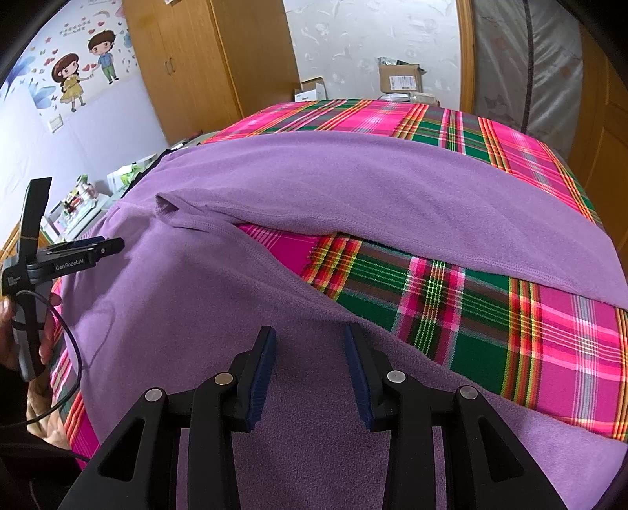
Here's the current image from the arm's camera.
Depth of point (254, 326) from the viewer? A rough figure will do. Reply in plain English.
About 14 cm from the camera.
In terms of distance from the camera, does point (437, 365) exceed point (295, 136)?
no
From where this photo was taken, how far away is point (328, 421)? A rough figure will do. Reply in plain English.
It's roughly 10 cm from the lens.
